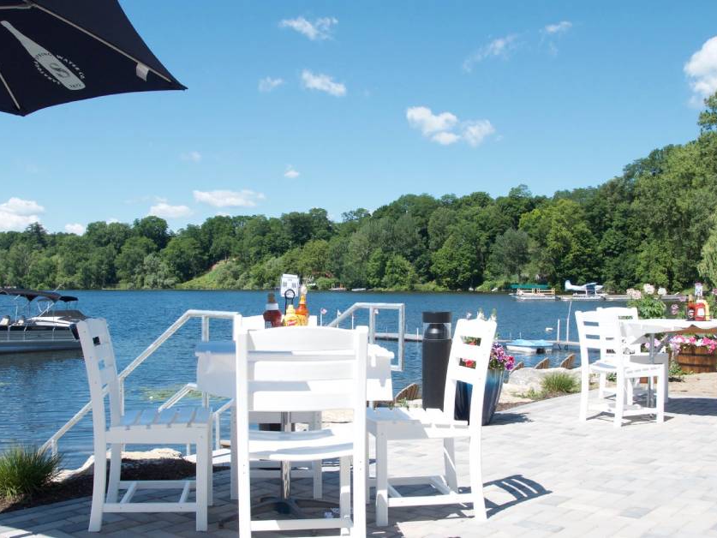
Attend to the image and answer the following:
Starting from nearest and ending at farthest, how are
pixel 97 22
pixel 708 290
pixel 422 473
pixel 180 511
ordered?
pixel 97 22 → pixel 180 511 → pixel 422 473 → pixel 708 290

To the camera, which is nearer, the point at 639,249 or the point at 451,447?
the point at 451,447

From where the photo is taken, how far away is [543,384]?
29.2 ft

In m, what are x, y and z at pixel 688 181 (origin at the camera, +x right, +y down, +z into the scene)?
(18.99, -5.05, 42.25)

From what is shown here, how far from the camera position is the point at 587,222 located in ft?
260

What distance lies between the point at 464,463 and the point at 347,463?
182 cm

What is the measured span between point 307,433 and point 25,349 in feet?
97.7

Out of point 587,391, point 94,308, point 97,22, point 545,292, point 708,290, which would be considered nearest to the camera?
point 97,22

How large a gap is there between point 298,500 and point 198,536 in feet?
2.49

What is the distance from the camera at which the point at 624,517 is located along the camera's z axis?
145 inches

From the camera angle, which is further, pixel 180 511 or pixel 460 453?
pixel 460 453

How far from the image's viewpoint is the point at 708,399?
8071 mm

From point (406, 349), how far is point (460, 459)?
21407 millimetres

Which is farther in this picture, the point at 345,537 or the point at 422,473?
the point at 422,473

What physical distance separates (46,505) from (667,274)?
5579 centimetres

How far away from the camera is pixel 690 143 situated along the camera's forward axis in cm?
4446

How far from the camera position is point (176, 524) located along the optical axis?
11.6ft

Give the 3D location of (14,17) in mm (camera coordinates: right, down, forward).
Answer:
(-1603, -1173, 3431)

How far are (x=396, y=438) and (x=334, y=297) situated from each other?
237 ft

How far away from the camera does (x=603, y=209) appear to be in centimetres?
7914

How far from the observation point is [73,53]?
11.3 ft

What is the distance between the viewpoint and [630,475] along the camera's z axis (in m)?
4.59

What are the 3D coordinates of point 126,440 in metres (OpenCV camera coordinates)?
(-1.07, 0.79, 3.39)
